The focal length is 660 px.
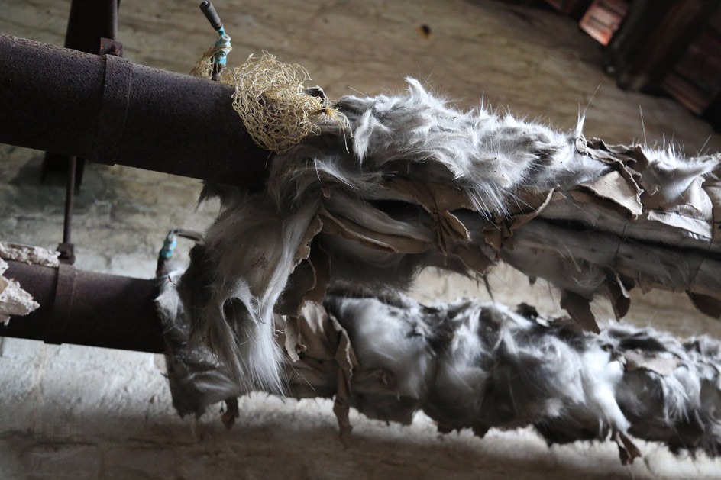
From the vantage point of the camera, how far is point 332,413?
162 cm

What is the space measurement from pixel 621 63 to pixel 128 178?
2.41 meters

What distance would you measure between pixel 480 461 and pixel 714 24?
242 cm

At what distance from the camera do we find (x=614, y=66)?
3281mm

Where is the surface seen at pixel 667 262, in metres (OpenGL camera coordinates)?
(0.51, -0.04, -1.11)

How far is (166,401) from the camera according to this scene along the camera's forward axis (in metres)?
1.51

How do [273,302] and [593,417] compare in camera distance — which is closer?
[273,302]

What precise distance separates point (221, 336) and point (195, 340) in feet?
0.40

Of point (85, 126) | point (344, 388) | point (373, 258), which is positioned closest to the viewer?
point (85, 126)

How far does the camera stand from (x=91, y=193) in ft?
6.50

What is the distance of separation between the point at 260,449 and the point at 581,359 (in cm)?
75

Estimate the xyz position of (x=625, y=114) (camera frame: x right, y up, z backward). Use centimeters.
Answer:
(125, 60, -313)

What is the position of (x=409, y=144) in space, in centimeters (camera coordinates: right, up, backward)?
(7, 14, -99)

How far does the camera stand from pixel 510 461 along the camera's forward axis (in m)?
1.65

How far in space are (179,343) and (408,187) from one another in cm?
57

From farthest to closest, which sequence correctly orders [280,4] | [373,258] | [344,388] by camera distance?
[280,4], [344,388], [373,258]

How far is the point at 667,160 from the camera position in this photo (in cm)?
111

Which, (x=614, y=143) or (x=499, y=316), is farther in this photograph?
(x=614, y=143)

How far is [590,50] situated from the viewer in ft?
11.0

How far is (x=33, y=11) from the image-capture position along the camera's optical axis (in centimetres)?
235

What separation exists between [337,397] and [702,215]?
2.53 feet

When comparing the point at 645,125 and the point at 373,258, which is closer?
the point at 373,258

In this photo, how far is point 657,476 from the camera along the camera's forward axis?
5.58ft
